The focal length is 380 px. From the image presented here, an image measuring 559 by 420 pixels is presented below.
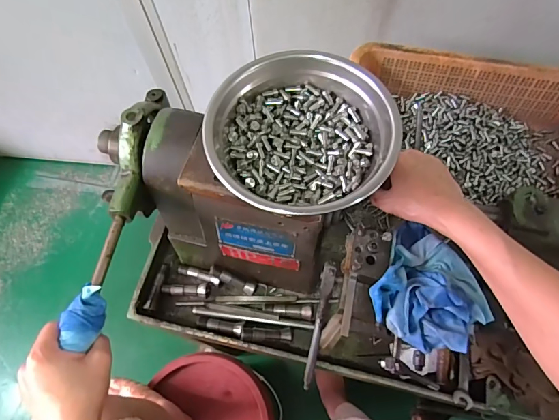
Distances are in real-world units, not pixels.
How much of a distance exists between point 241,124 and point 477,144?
1.476ft

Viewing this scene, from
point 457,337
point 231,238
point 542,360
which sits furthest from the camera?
point 231,238

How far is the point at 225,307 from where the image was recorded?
0.601 metres

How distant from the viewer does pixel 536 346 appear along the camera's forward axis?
31.3 cm

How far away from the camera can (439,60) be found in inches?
24.68

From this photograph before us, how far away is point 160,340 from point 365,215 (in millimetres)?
1012

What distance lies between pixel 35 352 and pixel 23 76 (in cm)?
108.7

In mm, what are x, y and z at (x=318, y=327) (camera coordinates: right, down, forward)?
(53, 158, 518)

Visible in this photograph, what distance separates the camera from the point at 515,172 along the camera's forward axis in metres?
0.642

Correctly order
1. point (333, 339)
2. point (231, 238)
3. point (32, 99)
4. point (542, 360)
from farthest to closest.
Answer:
point (32, 99) → point (333, 339) → point (231, 238) → point (542, 360)

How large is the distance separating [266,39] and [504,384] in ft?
2.416

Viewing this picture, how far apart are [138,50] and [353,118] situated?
75.1 cm

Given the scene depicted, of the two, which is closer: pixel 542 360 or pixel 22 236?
pixel 542 360

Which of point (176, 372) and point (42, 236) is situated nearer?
point (176, 372)

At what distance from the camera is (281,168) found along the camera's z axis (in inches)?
14.72

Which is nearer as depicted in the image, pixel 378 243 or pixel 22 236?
pixel 378 243

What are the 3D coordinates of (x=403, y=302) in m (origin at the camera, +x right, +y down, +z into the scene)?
(0.123, 0.092, 0.384)

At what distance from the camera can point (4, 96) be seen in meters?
1.202

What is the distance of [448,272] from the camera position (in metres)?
0.395

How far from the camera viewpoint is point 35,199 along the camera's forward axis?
149.6cm

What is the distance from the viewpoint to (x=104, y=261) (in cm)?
39.6

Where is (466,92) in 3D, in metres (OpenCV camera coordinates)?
(0.325, -0.204, 0.660)

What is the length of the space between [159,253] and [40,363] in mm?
321
